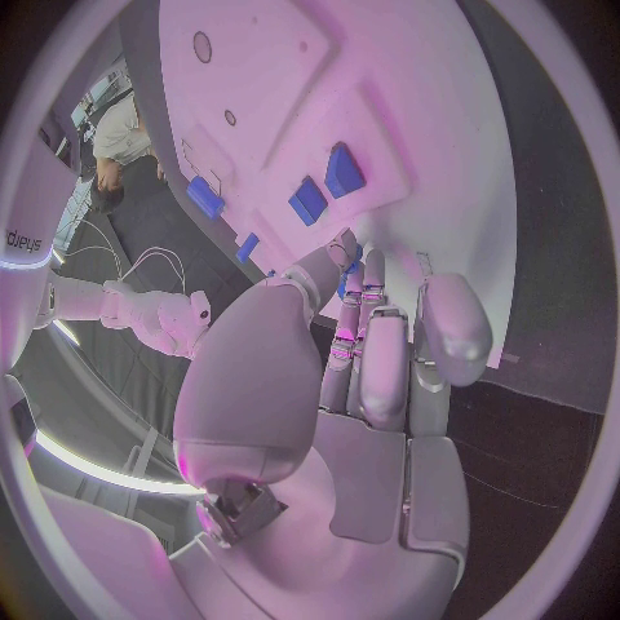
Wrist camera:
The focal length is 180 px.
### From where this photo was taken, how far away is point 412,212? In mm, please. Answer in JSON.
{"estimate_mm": 89}

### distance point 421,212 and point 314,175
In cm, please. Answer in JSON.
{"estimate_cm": 7.2}

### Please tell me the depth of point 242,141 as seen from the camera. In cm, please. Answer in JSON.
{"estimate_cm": 11.9}

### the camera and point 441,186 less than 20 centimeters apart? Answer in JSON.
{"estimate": true}

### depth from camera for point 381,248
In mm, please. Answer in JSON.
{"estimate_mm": 127}

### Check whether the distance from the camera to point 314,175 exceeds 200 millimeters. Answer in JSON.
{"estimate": false}

